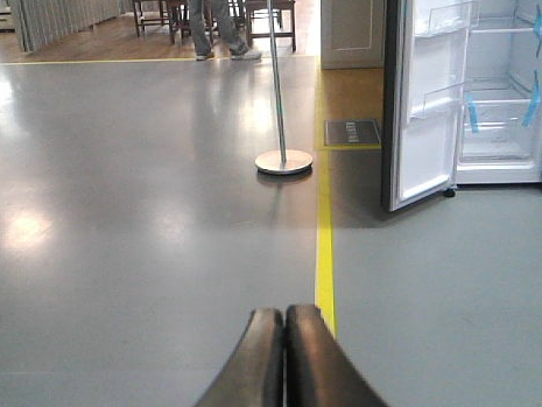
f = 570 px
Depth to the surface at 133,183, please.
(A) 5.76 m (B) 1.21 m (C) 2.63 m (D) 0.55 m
(C)
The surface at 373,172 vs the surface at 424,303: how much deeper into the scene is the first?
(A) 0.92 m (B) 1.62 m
(A)
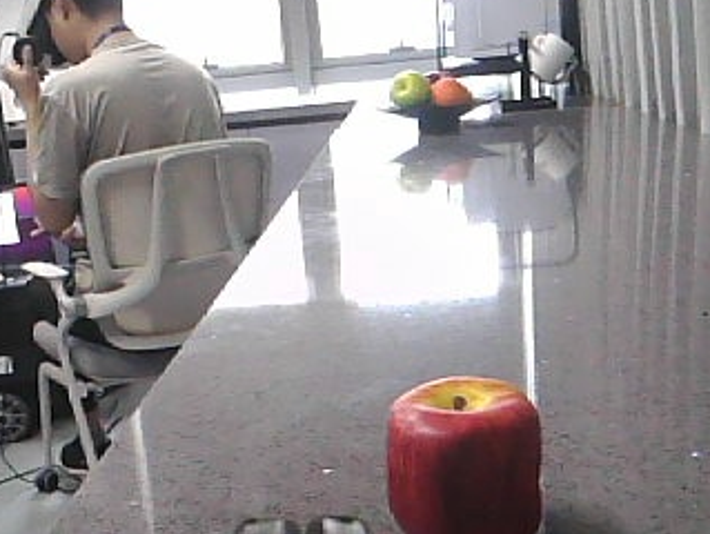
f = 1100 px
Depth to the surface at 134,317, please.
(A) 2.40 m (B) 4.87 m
(A)
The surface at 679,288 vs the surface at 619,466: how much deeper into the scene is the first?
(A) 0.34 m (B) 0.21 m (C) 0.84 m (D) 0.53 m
(A)
